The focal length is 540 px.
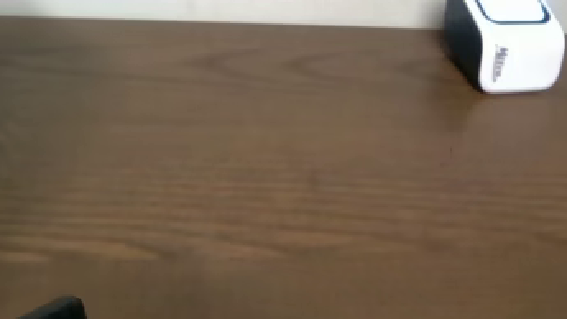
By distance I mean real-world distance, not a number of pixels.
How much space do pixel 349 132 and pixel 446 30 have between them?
0.208 meters

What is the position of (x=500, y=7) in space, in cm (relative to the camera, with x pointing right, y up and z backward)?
(20.7, 14.5, -48.5)

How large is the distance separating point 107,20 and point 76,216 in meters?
0.315

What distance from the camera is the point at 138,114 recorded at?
0.450 meters

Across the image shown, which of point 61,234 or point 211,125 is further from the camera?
point 211,125

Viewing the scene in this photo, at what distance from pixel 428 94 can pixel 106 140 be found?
28.1 cm

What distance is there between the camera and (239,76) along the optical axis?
19.87 inches

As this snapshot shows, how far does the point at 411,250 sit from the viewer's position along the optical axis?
0.330 m

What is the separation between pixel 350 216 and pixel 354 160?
0.209 ft

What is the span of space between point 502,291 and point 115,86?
1.171 ft

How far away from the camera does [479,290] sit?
1.002 ft

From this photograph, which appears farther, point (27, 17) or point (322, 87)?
point (27, 17)

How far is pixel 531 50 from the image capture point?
46.8 cm

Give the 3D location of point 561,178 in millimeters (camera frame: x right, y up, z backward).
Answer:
(214, -15, -391)

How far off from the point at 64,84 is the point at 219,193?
204 millimetres

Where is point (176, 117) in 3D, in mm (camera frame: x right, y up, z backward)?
(-86, 35, -447)

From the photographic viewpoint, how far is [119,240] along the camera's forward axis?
33.5 centimetres

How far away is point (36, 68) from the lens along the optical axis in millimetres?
506

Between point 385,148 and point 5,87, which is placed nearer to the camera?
point 385,148

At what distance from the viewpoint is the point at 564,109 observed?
47.3 cm

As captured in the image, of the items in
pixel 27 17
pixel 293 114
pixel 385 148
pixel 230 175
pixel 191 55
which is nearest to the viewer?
pixel 230 175

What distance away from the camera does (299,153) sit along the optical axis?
410mm

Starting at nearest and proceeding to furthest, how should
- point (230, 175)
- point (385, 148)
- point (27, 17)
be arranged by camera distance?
1. point (230, 175)
2. point (385, 148)
3. point (27, 17)
